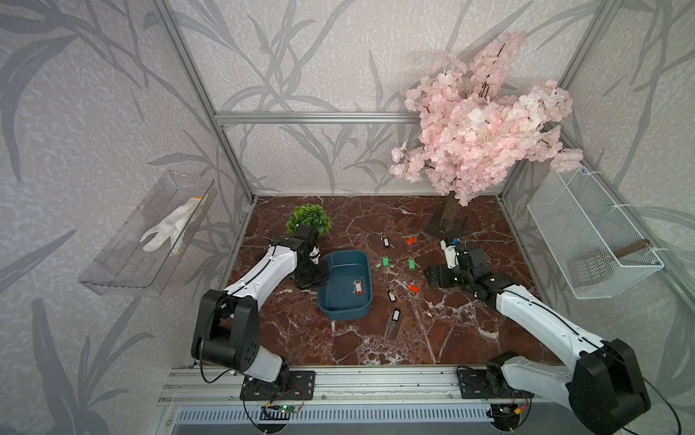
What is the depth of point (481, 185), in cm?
76.8
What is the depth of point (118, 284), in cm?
61.8
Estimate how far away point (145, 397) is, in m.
0.70
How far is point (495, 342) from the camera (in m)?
0.83
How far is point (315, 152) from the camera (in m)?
1.10
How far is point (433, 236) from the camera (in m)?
1.08
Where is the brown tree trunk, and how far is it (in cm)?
(446, 223), 105.4 cm
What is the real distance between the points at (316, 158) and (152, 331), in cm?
77.8
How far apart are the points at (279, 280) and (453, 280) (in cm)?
46.3
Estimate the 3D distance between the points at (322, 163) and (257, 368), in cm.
80.6
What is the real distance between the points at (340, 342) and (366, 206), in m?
0.58
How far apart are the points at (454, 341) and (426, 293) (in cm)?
17.1
